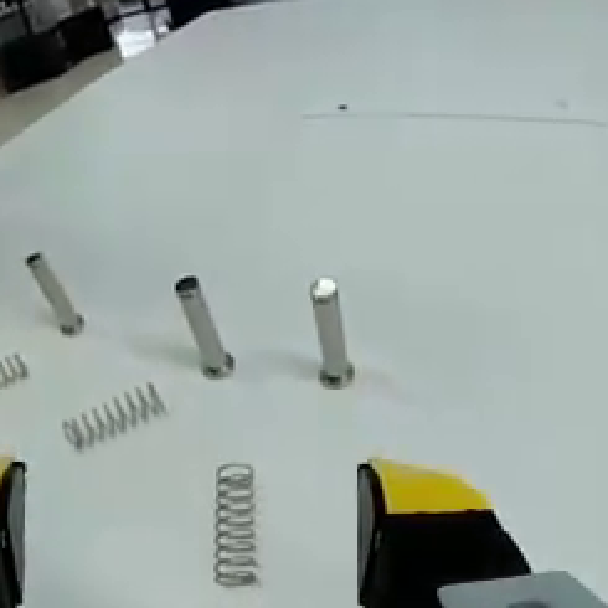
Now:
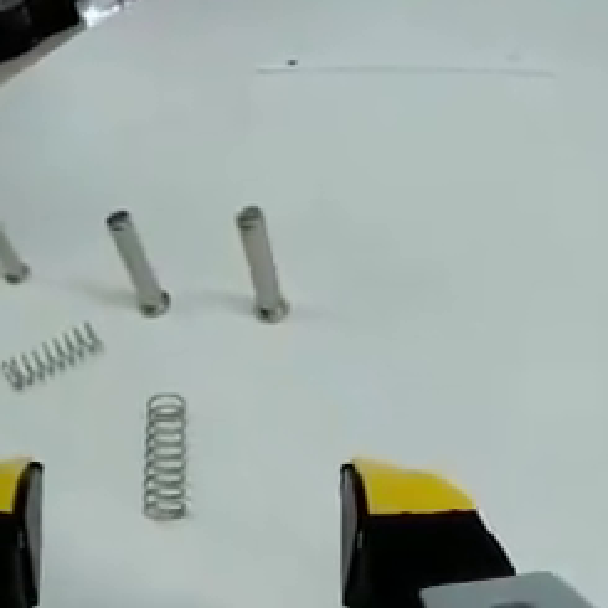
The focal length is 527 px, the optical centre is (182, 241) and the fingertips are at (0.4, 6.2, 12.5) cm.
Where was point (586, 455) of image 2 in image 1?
out of view
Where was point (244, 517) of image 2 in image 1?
[309, 582]
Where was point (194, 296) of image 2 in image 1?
[258, 357]
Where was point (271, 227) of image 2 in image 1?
[342, 298]
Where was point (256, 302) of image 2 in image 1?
[322, 368]
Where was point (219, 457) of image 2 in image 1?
[287, 526]
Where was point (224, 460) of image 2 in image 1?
[292, 528]
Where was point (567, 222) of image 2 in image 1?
out of view
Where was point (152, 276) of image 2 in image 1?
[217, 340]
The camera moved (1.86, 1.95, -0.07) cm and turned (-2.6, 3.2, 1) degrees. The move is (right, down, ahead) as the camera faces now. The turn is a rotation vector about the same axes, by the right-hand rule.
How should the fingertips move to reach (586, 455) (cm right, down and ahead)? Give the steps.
Match in image 1: out of view, so can't triangulate
Depth by eye ~ 13.9 cm
Right of the camera ~ 14.9 cm
Down from the camera ~ 7.9 cm
From the fingertips = (right, down, depth) - fingertips = (14.9, 7.9, 13.9) - (0.4, 6.2, 12.5) = (14.5, 1.7, 1.4) cm
Would the fingertips close on that exact spot? no
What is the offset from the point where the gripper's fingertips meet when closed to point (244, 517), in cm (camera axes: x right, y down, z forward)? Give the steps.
Match in image 1: (309, 582)
Lens distortion: too large to triangulate
Depth by eye ~ 17.1 cm
Right of the camera ~ 2.2 cm
Down from the camera ~ 10.0 cm
From the fingertips = (right, down, depth) - fingertips = (2.2, 10.0, 17.1) - (0.4, 6.2, 12.5) = (1.8, 3.8, 4.6) cm
Would the fingertips close on that exact spot? no
